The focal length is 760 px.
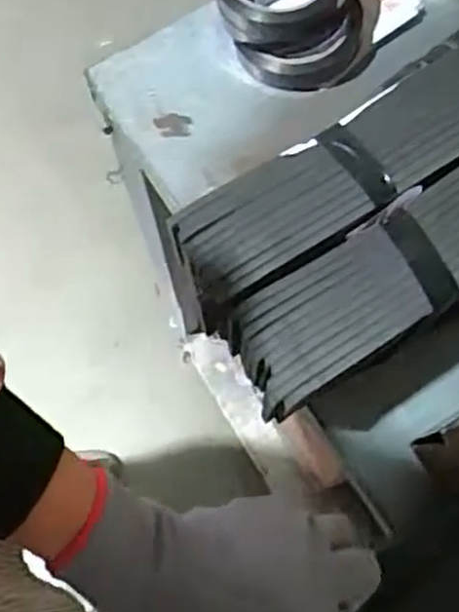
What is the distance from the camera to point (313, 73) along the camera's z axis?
22.36 inches

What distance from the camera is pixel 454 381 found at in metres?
0.507

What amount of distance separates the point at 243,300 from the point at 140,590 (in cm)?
15.3

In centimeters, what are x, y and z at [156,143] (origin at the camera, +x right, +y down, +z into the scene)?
(-5.6, -12.5, 57.3)

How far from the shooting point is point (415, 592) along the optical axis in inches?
17.89

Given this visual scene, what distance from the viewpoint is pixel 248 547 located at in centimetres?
38.4

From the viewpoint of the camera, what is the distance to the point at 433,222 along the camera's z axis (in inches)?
17.06

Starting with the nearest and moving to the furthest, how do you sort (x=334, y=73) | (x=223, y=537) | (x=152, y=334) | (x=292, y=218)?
(x=223, y=537), (x=292, y=218), (x=334, y=73), (x=152, y=334)

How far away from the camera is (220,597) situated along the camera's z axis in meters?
0.371

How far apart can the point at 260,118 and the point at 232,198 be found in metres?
0.163

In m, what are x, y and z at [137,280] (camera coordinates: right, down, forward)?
(-0.167, -0.049, 1.383)

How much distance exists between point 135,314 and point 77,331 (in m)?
0.117

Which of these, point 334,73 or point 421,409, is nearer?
point 421,409

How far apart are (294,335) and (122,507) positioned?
0.125 meters

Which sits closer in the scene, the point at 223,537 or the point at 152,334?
the point at 223,537

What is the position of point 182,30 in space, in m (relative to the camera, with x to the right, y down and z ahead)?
(-0.037, -0.222, 0.595)

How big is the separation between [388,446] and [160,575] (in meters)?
0.195

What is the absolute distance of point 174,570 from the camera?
37.0 centimetres

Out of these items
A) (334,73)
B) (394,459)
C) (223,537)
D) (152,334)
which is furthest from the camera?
(152,334)

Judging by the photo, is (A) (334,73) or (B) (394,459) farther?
(A) (334,73)

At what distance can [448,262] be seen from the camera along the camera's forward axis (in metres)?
0.420

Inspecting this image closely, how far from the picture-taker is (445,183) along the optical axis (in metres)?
0.437

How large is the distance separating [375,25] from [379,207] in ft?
0.724
